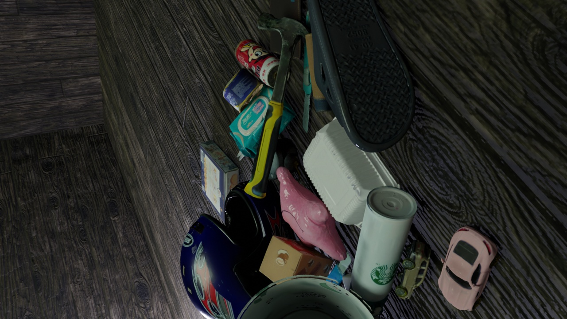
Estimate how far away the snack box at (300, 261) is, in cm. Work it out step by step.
Edge pixels: (260, 263), (332, 263)
Physical span parallel to the image plane ≈ 13.9 cm
Apparent span = 332 - 260 = 72 px
Focal length ≈ 410 px
Depth = focal length * physical span / apparent span = 410 * 13.9 / 72 = 79.2 cm
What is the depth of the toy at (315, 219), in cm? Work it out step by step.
Edge pixels: (276, 170), (346, 257)
Physical span parallel to the image plane ≈ 20.7 cm
Apparent span = sqrt((346 - 276)^2 + (257 - 170)^2) = 112 px
Depth = focal length * physical span / apparent span = 410 * 20.7 / 112 = 75.8 cm
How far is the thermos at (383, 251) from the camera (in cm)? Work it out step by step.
Edge pixels: (397, 188), (361, 298)
Physical span parallel to the image plane ≈ 17.3 cm
Apparent span = sqrt((397 - 361)^2 + (298 - 188)^2) = 116 px
Depth = focal length * physical span / apparent span = 410 * 17.3 / 116 = 61.1 cm
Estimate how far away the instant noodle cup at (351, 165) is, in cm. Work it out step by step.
Edge pixels: (332, 120), (399, 187)
Physical span parallel to the image plane ≈ 15.3 cm
Apparent span = sqrt((399 - 332)^2 + (187 - 120)^2) = 95 px
Depth = focal length * physical span / apparent span = 410 * 15.3 / 95 = 66.0 cm
